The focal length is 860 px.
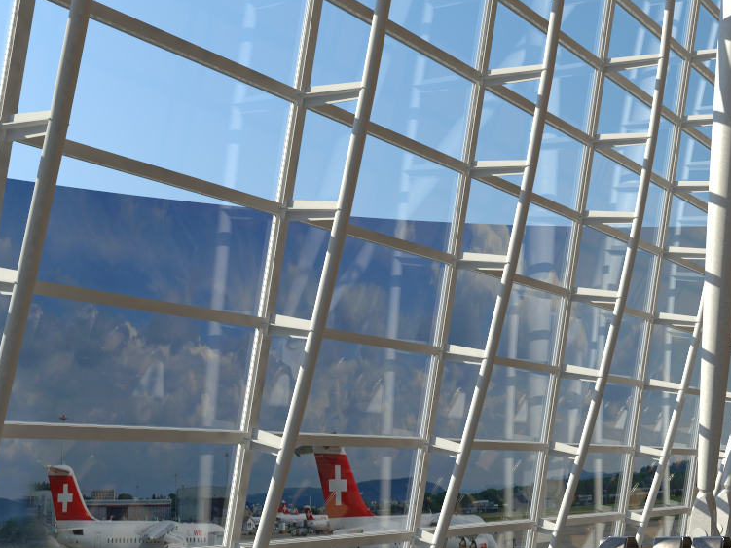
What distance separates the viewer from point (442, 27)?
10.1 meters

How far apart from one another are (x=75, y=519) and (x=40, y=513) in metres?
0.31

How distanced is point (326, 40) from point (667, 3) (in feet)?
18.6

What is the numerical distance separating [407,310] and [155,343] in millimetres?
3273

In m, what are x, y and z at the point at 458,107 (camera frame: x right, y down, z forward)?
(1.12, -1.98, 10.35)

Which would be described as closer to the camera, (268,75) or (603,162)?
(268,75)

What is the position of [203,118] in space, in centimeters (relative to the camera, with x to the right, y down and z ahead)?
(-143, -138, 783)

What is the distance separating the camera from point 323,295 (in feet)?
25.6

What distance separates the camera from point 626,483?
1394cm

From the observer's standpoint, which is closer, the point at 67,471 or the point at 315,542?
the point at 67,471

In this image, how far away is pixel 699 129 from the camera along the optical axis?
49.6 ft

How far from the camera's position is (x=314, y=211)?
8.14 m

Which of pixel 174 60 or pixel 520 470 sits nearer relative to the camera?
pixel 174 60

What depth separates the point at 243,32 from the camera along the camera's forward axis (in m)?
8.09

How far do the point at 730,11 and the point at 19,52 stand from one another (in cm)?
949

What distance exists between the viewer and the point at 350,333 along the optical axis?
30.0ft

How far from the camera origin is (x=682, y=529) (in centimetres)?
1572

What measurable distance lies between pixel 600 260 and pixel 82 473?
848 centimetres

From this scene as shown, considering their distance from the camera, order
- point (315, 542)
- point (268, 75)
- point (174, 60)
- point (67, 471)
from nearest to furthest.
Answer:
point (67, 471)
point (174, 60)
point (268, 75)
point (315, 542)

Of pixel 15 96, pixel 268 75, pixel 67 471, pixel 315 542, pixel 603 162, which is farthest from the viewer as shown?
pixel 603 162

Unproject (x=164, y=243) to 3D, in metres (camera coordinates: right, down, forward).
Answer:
(-1.75, -0.25, 7.59)

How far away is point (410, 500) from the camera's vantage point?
33.1 ft

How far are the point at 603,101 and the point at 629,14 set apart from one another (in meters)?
1.51
